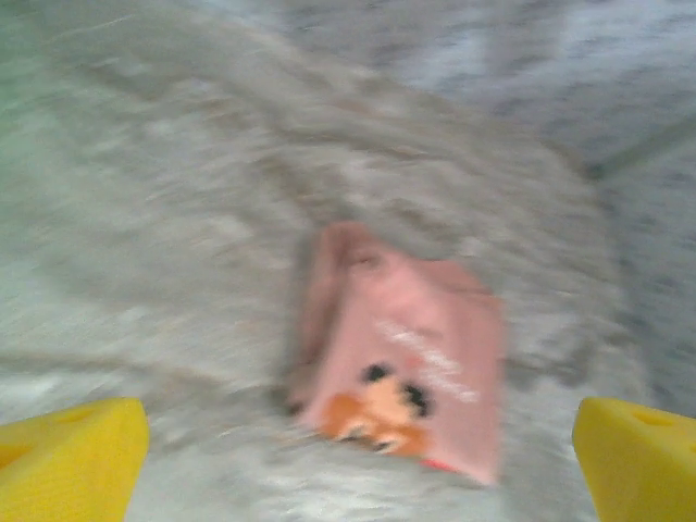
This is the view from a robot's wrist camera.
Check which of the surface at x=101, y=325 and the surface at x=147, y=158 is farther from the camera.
The surface at x=147, y=158

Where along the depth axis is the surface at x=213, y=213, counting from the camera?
384 mm

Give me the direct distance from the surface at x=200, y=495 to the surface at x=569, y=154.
746 mm

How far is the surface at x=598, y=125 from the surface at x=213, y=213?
673 mm

